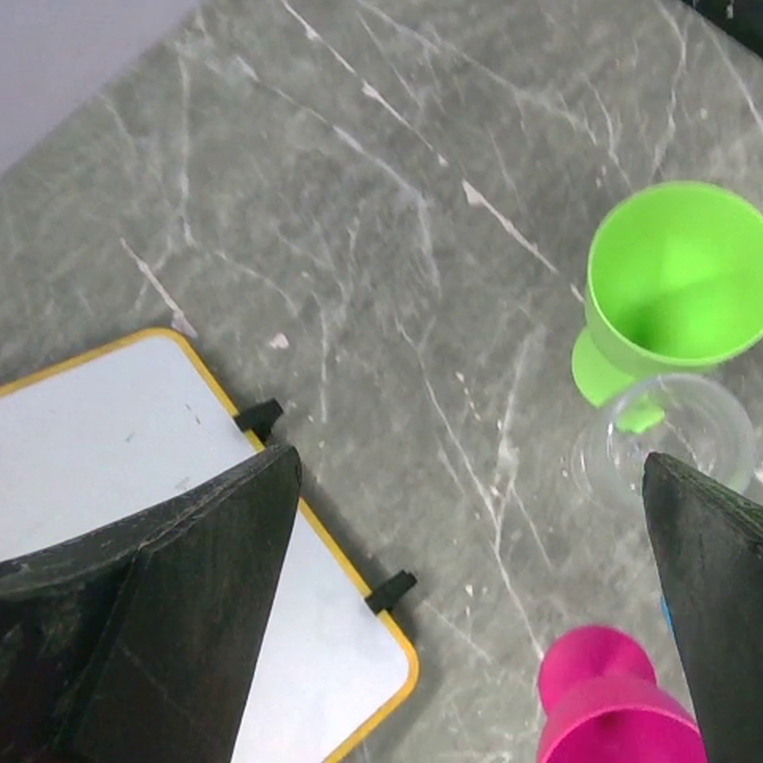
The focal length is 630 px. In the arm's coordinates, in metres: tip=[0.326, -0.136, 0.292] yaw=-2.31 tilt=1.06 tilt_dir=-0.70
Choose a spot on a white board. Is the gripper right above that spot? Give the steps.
White board: at (89, 444)
Where the gripper would land: (521, 491)
Error right in the picture ≈ -0.263 m
Error up in the picture ≈ 0.028 m
Picture right, in the arm's axes = (cos(yaw), sin(yaw)) = (cos(-2.31), sin(-2.31)) = (-0.674, -0.739)
Picture up, in the arm's axes = (-sin(yaw), cos(yaw)) = (0.739, -0.674)
Move = error right × picture right + error up × picture up = -0.263 × (-0.674, -0.739) + 0.028 × (0.739, -0.674) = (0.198, 0.175) m
Target = tip + move = (0.326, -0.136) + (0.198, 0.175) = (0.524, 0.039) m
Distance to move = √(0.198² + 0.175²) = 0.264 m
Lined up (within 0.02 m)? 0.264 ≥ 0.02, so no
